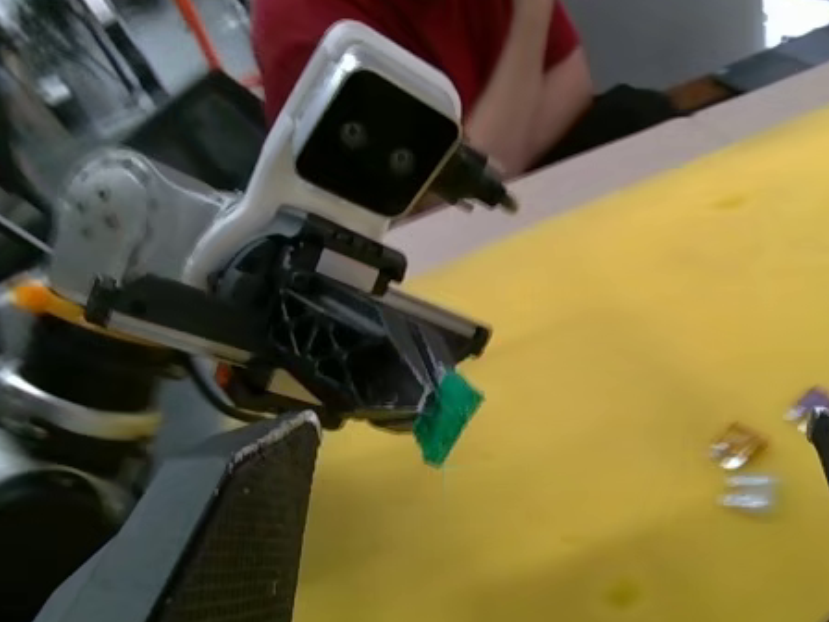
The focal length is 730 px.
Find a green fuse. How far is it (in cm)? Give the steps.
Pixel: (454, 404)
Edge pixels: (422, 455), (467, 381)
Span in pixels = √((467 − 422)² + (455 − 381)²) = 87 px
Actual span ≈ 1.7 cm
Depth = focal length × actual span / span in pixels = 730 × 1.7 / 87 = 14.3 cm
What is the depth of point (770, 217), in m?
0.44
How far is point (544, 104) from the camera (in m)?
0.94
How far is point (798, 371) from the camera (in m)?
0.33
